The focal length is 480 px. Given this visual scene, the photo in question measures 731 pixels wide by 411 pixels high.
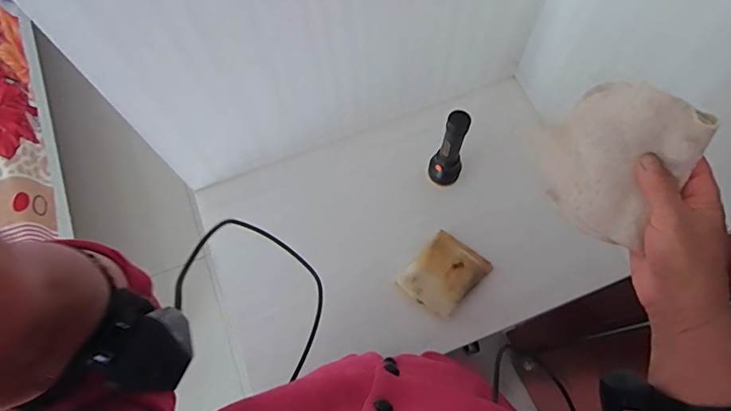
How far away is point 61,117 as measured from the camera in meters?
1.660

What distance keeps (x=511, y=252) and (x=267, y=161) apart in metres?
0.392

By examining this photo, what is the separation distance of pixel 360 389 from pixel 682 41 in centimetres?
46.1

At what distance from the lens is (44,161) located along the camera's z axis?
1264mm

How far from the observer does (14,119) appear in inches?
48.04

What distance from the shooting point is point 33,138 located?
124.5 centimetres

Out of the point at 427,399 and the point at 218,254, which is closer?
the point at 427,399

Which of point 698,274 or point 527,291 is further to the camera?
point 527,291

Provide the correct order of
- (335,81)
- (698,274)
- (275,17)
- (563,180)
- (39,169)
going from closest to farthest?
(698,274) < (563,180) < (275,17) < (335,81) < (39,169)

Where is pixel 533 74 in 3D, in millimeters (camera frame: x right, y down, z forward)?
(268, -208, 761)

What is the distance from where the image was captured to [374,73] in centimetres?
66.4

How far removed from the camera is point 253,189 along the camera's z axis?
29.43 inches

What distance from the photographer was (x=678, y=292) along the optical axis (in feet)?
1.117

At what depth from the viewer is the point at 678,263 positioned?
339 millimetres

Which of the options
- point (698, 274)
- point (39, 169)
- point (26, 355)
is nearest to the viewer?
point (26, 355)

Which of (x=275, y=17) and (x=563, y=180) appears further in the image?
(x=275, y=17)

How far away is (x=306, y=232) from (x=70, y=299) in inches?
22.16

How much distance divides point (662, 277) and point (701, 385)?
0.246ft

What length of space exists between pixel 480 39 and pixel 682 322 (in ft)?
1.559

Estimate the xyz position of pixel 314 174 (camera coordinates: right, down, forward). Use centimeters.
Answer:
(-8.2, -5.0, 76.1)

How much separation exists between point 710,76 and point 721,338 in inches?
10.42

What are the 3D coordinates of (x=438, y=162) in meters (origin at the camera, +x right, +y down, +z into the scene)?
(0.107, -0.064, 0.702)

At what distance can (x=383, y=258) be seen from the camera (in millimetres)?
736
